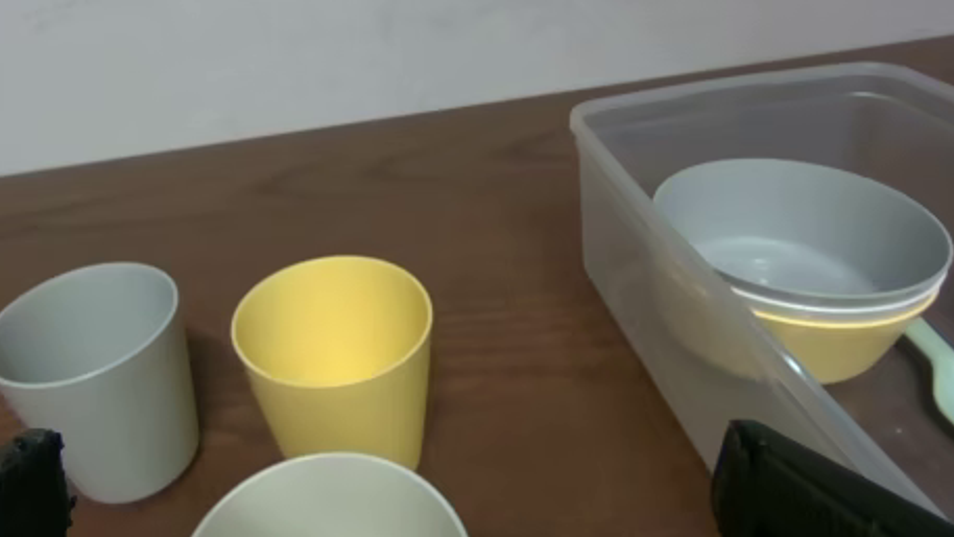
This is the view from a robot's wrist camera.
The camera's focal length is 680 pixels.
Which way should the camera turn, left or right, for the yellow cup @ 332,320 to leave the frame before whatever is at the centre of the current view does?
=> right
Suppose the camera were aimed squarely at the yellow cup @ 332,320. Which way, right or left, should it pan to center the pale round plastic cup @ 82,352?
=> left
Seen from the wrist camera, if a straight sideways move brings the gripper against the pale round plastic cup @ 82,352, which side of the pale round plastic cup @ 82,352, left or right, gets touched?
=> right
